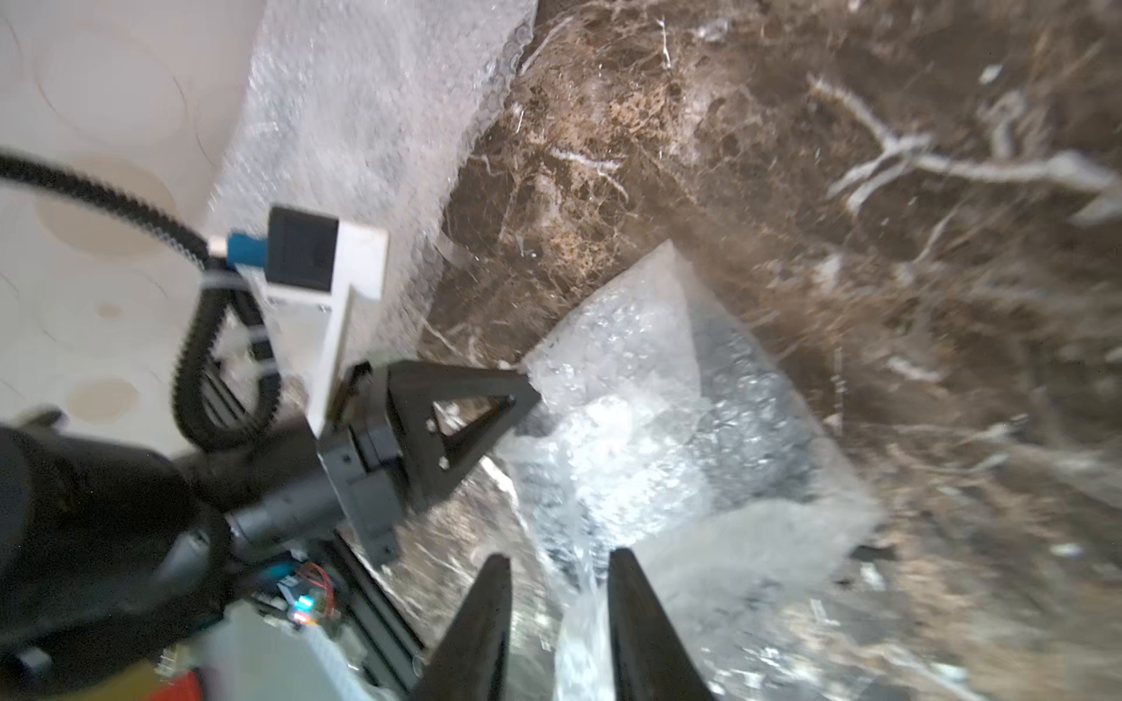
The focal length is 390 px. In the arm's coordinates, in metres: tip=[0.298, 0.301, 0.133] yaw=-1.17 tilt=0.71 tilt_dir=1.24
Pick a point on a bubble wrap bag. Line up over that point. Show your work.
Bubble wrap bag: at (672, 454)
Where the gripper would land: (691, 455)
Gap right in the image ~ -0.010 m
Gap up in the image ~ -0.001 m
Image right, in the arm's axes = (cos(yaw), sin(yaw)) = (cos(-1.17), sin(-1.17)) = (0.390, -0.921)
Image up, in the arm's axes = (-sin(yaw), cos(yaw)) = (0.921, 0.390)
Move = gap right * image right + gap up * image up = -0.010 * (0.390, -0.921) + (-0.001) * (0.921, 0.390) = (-0.005, 0.009) m
New position = tip + move = (0.298, 0.301) + (-0.005, 0.009) = (0.293, 0.310) m
Distance to move = sqrt((-0.005)**2 + 0.009**2) = 0.010 m
Already lined up (within 0.02 m)? 0.010 < 0.02, so yes
